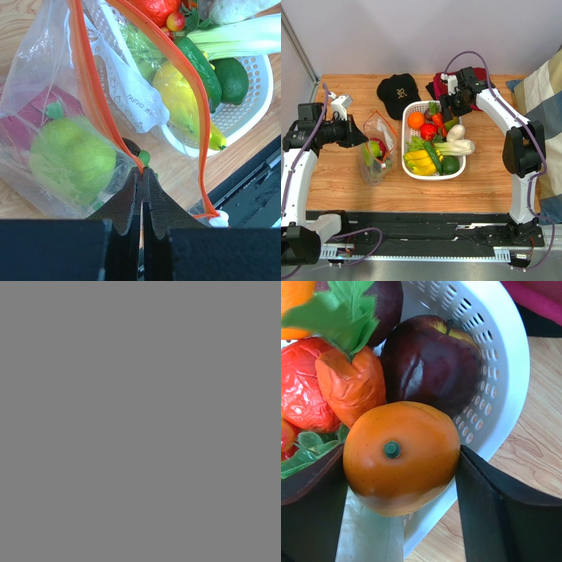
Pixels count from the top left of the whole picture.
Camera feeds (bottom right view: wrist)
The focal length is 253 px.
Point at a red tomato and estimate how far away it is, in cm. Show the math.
Pixel: (294, 386)
Opposite edges: (298, 340), (306, 430)
Size in the image = sqrt((306 - 298)^2 + (430 - 340)^2) = 90 px
Physical size: about 6.8 cm
Distance from the camera = focal length * physical size / size in the image = 253 * 6.8 / 90 = 19.1 cm
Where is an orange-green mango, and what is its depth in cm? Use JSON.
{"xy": [405, 474], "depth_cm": 10.9}
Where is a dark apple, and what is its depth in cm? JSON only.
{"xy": [430, 363], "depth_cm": 15.4}
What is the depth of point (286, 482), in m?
0.089
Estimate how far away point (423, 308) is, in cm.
19.7
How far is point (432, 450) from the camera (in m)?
0.112
